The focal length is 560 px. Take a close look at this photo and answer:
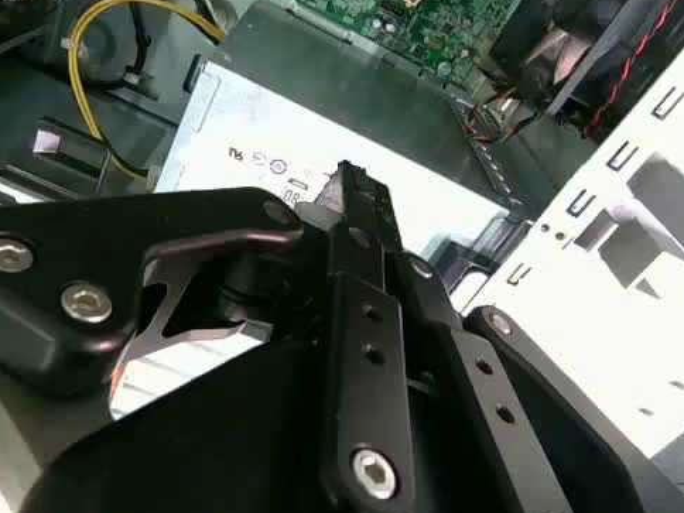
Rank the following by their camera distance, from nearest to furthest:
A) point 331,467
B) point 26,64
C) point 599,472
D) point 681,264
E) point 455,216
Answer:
1. point 331,467
2. point 599,472
3. point 455,216
4. point 26,64
5. point 681,264

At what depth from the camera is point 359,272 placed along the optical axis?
0.361 feet

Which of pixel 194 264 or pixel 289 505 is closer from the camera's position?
pixel 289 505

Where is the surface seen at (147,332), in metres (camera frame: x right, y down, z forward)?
(-0.034, 0.013, 0.097)

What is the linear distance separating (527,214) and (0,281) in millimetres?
205

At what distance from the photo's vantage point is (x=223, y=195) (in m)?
0.113

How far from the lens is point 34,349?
68mm

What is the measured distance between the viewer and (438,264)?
0.242 metres

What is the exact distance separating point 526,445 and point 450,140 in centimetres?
21.0

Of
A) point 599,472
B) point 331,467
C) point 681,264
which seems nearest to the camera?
point 331,467

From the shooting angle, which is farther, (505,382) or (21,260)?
(505,382)

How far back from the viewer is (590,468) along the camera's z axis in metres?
0.098

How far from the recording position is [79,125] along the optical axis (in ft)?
1.009

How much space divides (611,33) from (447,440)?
0.535ft

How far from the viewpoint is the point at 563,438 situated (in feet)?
0.341

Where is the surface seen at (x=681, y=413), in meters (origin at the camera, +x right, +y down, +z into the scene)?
(0.311, 0.143, 0.531)

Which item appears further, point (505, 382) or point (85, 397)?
point (505, 382)

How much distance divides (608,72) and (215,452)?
0.192 meters

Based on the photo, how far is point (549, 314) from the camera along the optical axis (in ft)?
1.520

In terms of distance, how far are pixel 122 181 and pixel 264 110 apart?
4.26 inches

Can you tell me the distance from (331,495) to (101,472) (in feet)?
0.081

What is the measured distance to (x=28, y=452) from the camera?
65 mm

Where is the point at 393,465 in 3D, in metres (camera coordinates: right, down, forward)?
(0.006, 0.025, 0.069)
